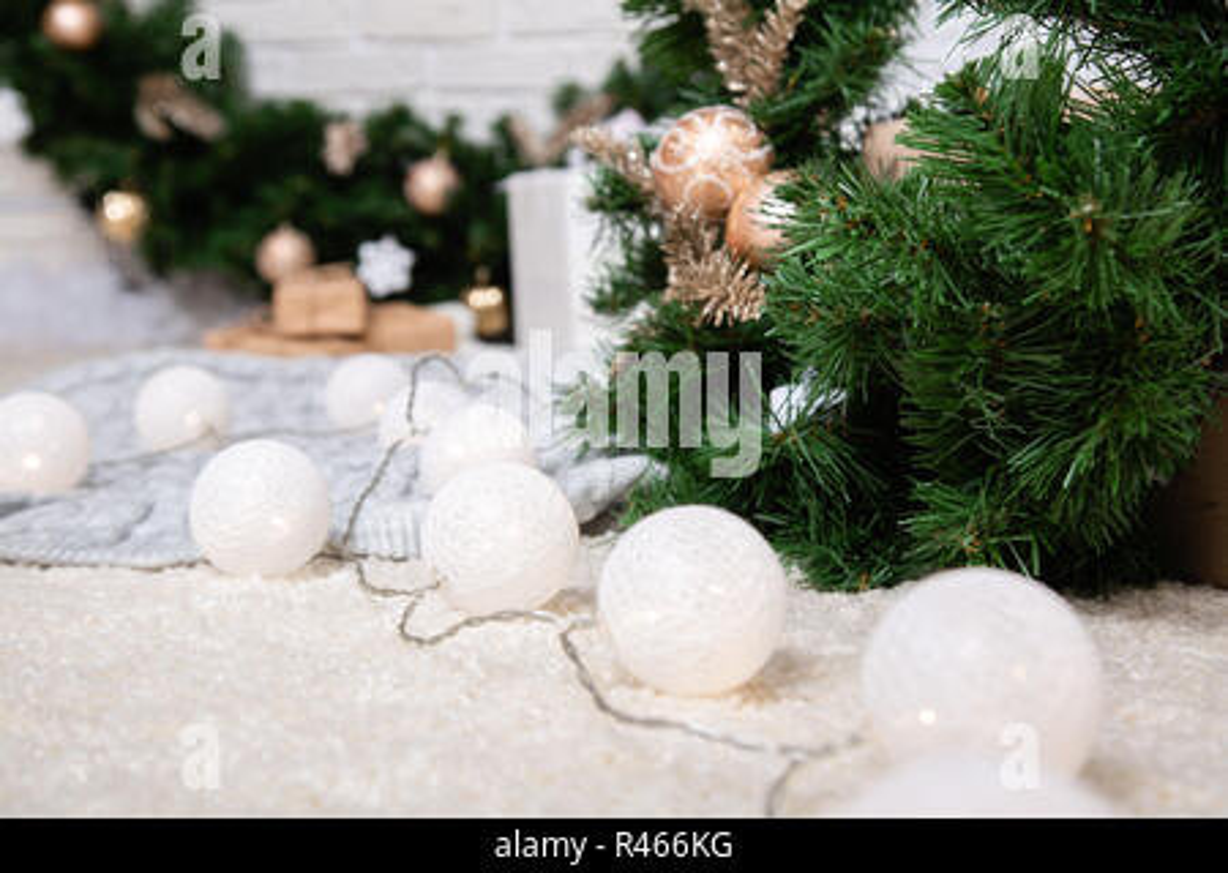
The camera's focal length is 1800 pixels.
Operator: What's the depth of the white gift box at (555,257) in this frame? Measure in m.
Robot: Its depth is about 1.195 meters.
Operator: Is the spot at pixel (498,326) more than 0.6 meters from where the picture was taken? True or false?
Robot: true
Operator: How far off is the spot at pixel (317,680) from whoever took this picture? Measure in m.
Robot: The camera is 0.659 meters from the spot at pixel (317,680).
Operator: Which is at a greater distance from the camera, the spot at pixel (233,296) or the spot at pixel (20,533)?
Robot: I'd go with the spot at pixel (233,296).
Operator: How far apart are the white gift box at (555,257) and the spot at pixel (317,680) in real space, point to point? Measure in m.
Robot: My estimate is 0.579 meters.
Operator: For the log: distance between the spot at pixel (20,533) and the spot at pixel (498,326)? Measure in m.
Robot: About 0.568 meters, straight-line.
